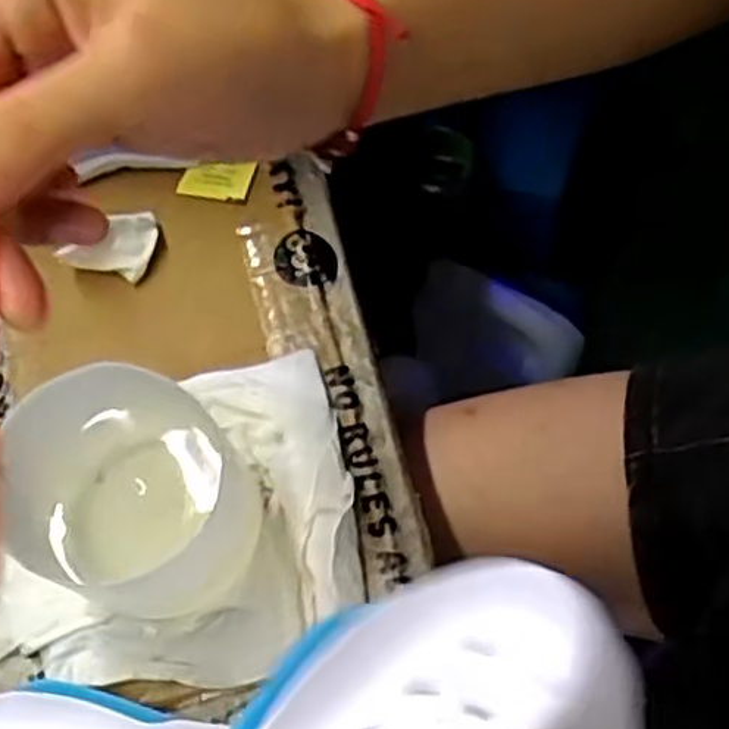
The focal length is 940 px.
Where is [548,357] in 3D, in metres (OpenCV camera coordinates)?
(0.202, -0.005, 1.020)

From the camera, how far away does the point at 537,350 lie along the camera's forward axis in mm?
1009

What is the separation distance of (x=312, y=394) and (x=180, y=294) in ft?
0.341

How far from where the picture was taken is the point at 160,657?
1.414 ft

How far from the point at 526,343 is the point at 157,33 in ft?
2.644

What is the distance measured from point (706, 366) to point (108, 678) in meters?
0.359

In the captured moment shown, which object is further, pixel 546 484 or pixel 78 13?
pixel 546 484

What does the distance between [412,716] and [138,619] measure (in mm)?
224

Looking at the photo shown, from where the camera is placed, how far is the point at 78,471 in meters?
0.454

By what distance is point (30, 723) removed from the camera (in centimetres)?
40.6

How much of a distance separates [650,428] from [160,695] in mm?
285

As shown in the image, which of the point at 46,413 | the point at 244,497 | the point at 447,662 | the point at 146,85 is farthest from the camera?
the point at 244,497

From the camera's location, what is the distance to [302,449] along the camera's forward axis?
1.489 feet

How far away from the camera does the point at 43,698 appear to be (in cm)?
41.1

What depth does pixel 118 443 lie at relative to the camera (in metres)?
0.453

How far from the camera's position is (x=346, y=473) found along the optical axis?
0.447 metres

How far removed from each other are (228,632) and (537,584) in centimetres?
21.9

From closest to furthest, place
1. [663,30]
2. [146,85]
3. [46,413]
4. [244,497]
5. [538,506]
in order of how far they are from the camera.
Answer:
[146,85] < [663,30] < [46,413] < [244,497] < [538,506]

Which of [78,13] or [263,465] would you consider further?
[263,465]

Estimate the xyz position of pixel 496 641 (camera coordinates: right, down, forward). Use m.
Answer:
(0.037, 0.077, 0.253)

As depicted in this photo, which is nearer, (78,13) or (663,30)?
(78,13)

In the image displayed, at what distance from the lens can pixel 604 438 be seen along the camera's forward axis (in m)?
0.511

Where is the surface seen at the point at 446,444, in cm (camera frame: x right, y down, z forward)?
(4.6, 4.5, 51.8)
